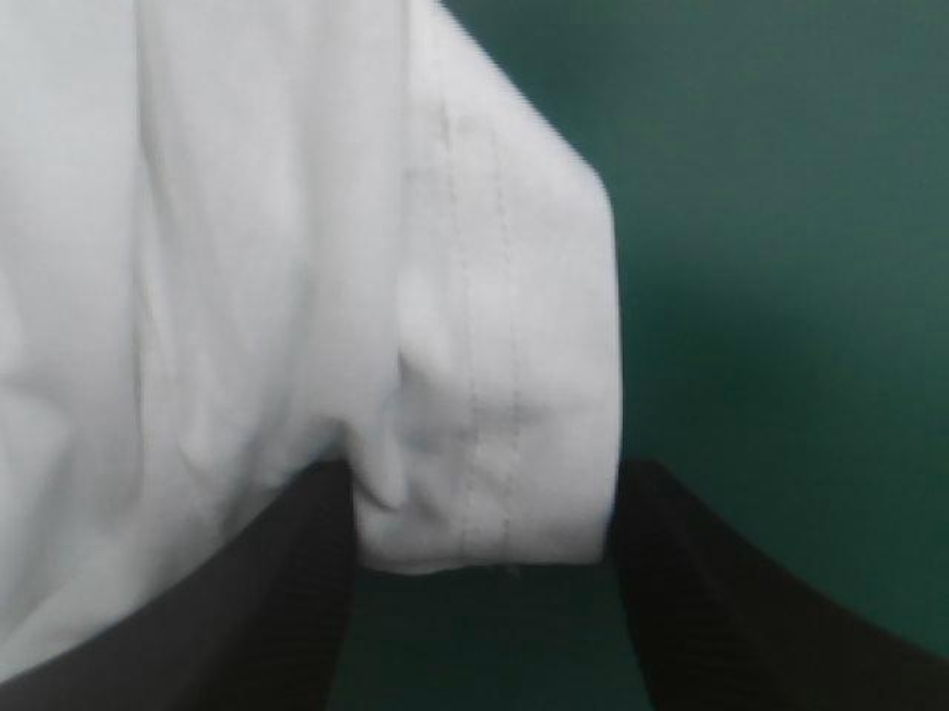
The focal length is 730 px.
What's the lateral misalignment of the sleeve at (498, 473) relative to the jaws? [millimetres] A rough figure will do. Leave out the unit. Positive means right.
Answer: 3
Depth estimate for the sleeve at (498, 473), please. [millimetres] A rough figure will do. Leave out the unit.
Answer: 113
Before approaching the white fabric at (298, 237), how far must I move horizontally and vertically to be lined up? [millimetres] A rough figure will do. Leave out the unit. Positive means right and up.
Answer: [-26, 48]
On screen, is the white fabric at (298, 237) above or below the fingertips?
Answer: above
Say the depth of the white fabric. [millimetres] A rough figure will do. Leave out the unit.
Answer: 103
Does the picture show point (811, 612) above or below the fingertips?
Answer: below
